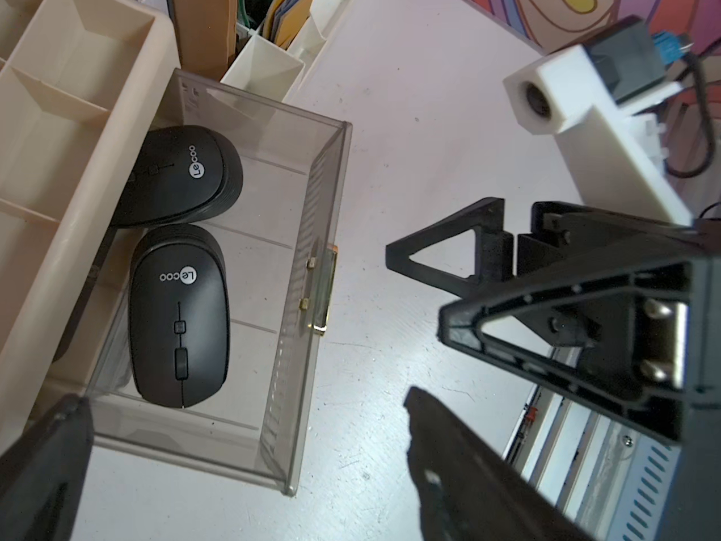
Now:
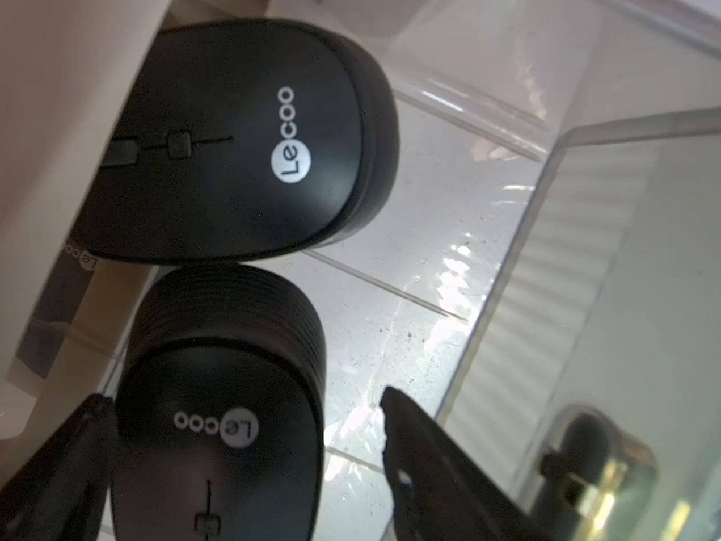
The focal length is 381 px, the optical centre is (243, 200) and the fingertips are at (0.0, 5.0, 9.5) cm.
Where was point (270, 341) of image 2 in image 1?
[196, 243]
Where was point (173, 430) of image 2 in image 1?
[159, 282]
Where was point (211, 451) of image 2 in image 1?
[178, 288]
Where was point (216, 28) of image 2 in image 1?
[166, 129]
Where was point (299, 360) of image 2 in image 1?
[210, 250]
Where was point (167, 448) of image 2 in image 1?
[157, 291]
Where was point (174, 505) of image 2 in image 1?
[162, 315]
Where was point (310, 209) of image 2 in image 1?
[206, 187]
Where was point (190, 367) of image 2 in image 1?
[163, 254]
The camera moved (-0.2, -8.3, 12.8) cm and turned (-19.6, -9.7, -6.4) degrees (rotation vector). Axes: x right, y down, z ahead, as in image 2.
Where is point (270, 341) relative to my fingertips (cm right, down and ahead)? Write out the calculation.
Same point in image 1: (196, 243)
Lens distortion: small
With the camera's turn undone = (196, 243) rotated by (19.6, 9.7, 6.4) degrees = (264, 109)
Parallax in y = 109 - 341 = -232 px
Pixels from centre = 109 - 200 = -91 px
Depth = (focal length × move down - pixels from centre × move ahead) / parallax = (381 × (-8.3) - (-91) × 12.8) / (-232) = (-3162.3 - (-1164.8)) / (-232) = -1997.5 / (-232) = 8.6 cm
Right of the camera ≈ 0.6 cm
Down from the camera ≈ 3.0 cm
From the fingertips = (right, down, depth) - fingertips = (0.6, 3.0, 8.6) - (0.0, 5.0, 9.5) = (0.6, -2.0, -0.9) cm
Between the fingers? no
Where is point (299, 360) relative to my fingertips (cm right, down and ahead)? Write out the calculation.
Same point in image 1: (210, 250)
Lens distortion: small
With the camera's turn undone = (210, 250) rotated by (19.6, 9.7, 6.4) degrees = (277, 118)
Parallax in y = 118 - 360 = -242 px
Pixels from centre = 118 - 200 = -82 px
Depth = (focal length × move down - pixels from centre × move ahead) / parallax = (381 × (-8.3) - (-82) × 12.8) / (-242) = (-3162.3 - (-1049.6)) / (-242) = -2112.7 / (-242) = 8.7 cm
Right of the camera ≈ 1.3 cm
Down from the camera ≈ 3.4 cm
From the fingertips = (right, down, depth) - fingertips = (1.3, 3.4, 8.7) - (0.0, 5.0, 9.5) = (1.3, -1.6, -0.8) cm
Between the fingers? maybe
